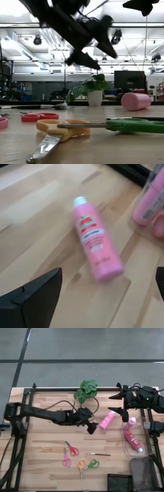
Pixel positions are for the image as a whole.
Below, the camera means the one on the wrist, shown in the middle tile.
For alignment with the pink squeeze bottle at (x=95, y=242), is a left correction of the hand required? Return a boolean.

true

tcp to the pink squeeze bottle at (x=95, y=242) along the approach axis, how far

approximately 4.8 inches

